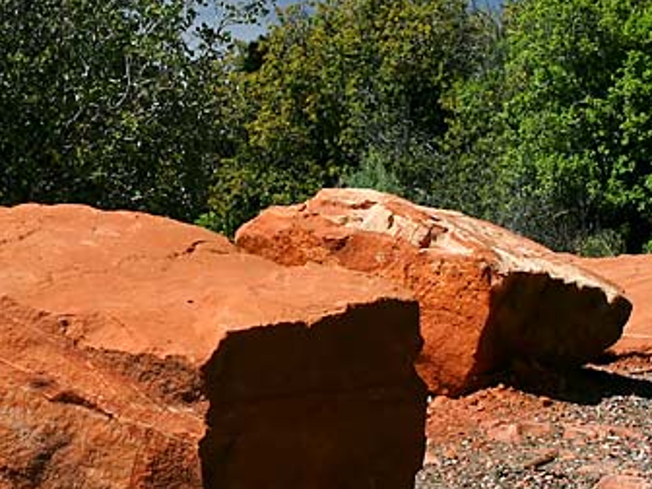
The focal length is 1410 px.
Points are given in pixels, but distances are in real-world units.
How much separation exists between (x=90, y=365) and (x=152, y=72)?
8091 mm

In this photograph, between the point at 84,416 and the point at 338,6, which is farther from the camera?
the point at 338,6

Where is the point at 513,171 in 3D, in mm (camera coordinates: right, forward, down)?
(2364, 18010, -922)

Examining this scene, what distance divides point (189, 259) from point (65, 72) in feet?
20.3

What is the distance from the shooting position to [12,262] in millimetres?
5411

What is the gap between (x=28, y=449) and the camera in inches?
196

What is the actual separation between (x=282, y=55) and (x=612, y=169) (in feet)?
25.5

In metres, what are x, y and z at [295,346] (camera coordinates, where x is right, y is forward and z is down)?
(-0.11, 5.10, 0.37)

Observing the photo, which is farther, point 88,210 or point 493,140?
point 493,140

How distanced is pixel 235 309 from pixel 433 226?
185 inches

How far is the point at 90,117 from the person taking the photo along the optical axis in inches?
469

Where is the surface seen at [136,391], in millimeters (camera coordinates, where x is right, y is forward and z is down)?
(-660, 4911, 511)

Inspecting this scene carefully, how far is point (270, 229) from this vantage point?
9782 mm

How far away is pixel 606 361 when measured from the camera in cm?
1170

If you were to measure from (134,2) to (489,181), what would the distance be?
27.0 feet

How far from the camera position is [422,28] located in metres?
22.4

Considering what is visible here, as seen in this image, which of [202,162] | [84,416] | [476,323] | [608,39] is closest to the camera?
[84,416]

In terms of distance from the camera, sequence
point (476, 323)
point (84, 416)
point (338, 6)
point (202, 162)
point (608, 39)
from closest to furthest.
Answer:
point (84, 416), point (476, 323), point (202, 162), point (608, 39), point (338, 6)

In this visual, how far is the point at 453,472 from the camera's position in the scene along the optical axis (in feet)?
26.7

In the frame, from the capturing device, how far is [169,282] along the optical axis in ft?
17.9

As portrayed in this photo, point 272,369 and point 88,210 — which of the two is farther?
point 88,210

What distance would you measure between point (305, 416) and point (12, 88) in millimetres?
6672

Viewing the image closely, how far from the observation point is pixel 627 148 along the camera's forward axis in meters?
16.9
